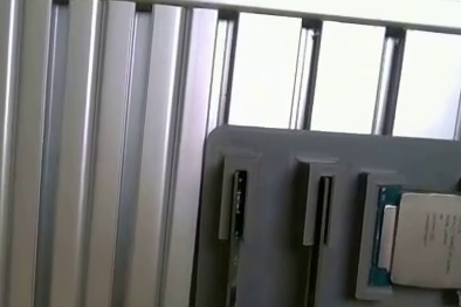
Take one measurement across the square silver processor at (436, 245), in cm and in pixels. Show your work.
True size ≈ 4.2 cm
Edges: (432, 287), (442, 195)
Size in pixels = √((442 - 432)² + (287 - 195)²) = 93 px
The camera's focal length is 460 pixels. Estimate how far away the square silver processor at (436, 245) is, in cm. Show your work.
Distance = focal length · true size / size in pixels = 460 · 4.2 / 93 = 20.8 cm
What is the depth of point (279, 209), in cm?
22.0
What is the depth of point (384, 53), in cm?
21.9
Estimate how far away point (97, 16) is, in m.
0.22
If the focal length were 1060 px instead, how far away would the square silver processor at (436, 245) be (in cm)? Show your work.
Distance = focal length · true size / size in pixels = 1060 · 4.2 / 93 = 47.9 cm
